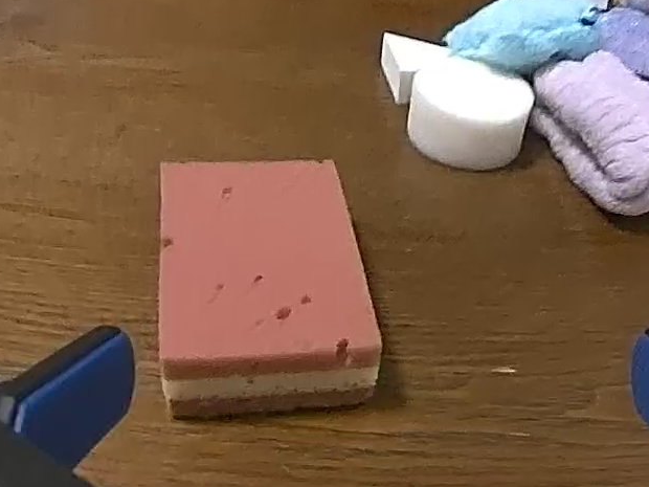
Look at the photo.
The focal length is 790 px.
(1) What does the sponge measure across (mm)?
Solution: 70
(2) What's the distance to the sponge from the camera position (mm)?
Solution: 256
